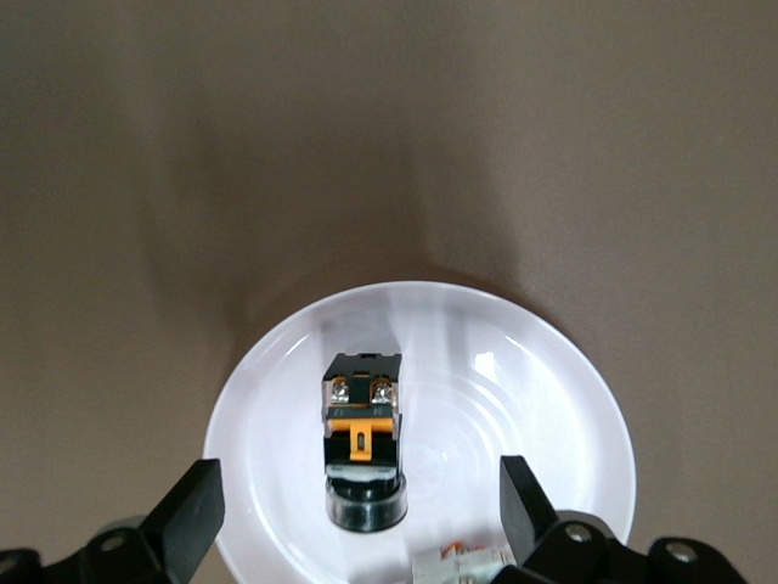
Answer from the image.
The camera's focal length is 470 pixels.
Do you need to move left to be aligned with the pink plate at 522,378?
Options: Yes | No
No
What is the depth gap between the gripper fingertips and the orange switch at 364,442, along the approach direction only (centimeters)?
1.6 cm
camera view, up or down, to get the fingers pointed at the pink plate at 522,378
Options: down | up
up
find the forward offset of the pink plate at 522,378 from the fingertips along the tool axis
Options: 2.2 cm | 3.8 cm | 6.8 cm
3.8 cm
